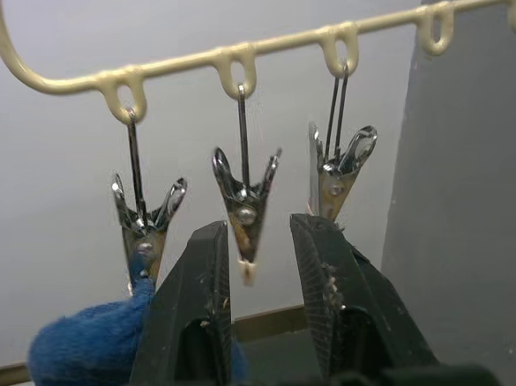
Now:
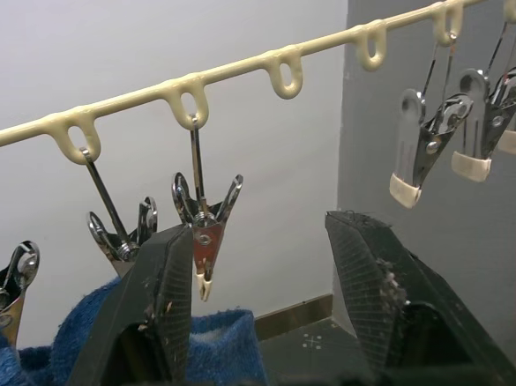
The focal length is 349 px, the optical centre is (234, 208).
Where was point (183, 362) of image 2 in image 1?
on the gripper
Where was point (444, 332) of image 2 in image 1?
on the gripper
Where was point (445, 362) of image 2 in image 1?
on the gripper
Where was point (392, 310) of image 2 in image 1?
on the gripper
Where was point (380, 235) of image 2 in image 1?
on the gripper
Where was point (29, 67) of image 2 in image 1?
[110, 51]
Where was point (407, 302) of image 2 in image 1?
on the gripper
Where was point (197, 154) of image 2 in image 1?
moved
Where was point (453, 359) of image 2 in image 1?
on the gripper
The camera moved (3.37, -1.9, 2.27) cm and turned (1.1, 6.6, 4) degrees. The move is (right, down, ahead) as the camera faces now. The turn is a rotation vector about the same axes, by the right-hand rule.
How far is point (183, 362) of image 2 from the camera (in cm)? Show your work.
In image 1: it moves with the camera, so can't triangulate
Depth by eye ≈ 7.8 cm
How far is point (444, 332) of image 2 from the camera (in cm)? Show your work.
In image 1: it moves with the camera, so can't triangulate
Depth by eye ≈ 6.2 cm
